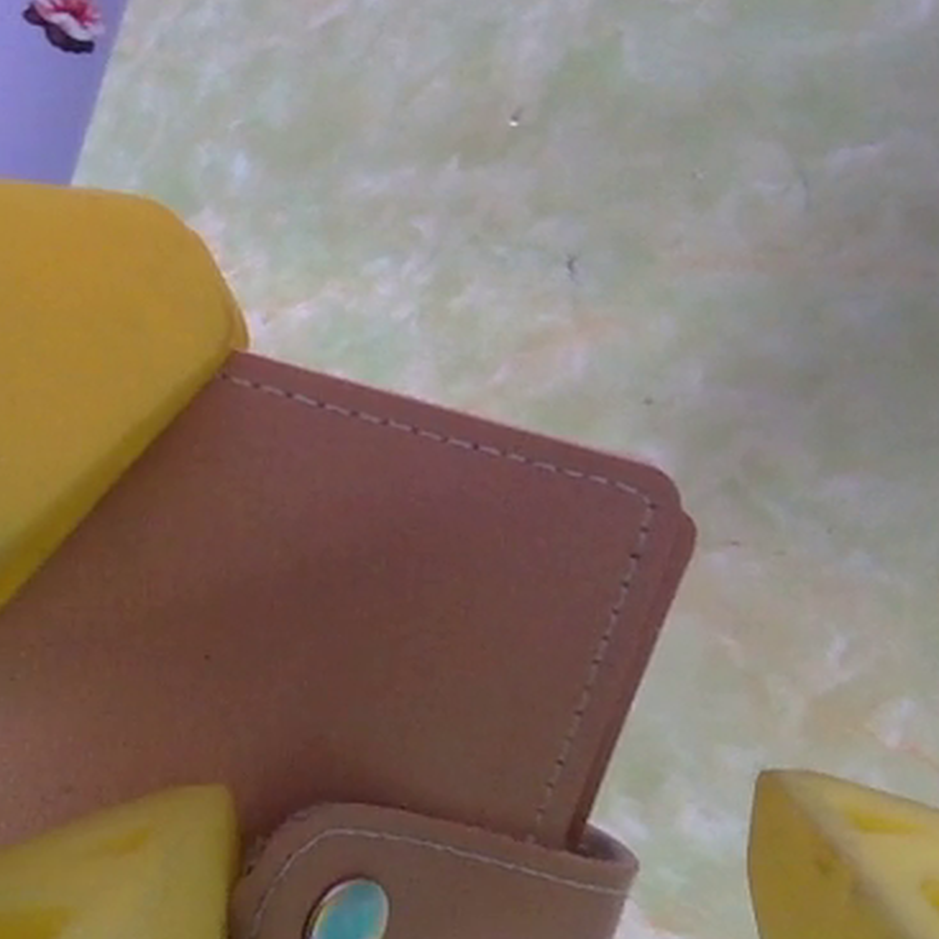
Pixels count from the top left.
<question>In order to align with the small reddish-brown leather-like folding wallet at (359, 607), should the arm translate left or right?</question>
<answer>Left.</answer>
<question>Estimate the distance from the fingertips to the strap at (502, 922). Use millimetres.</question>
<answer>~8 millimetres.</answer>
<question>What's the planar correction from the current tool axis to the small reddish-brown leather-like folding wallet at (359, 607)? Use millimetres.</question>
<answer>12 millimetres left; 20 millimetres up.</answer>
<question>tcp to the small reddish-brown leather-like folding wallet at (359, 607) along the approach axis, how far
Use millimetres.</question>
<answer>~6 millimetres.</answer>
